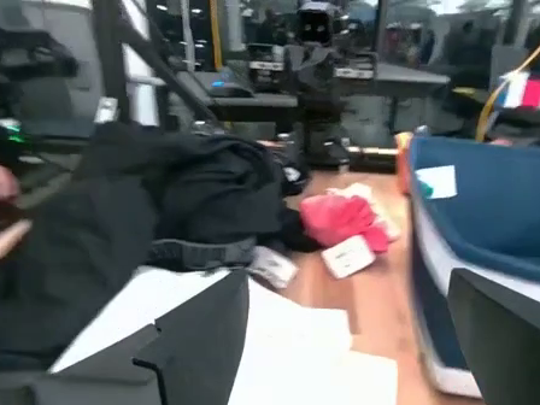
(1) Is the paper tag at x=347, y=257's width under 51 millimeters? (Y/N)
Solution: Y
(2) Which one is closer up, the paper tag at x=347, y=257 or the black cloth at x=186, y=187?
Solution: the black cloth
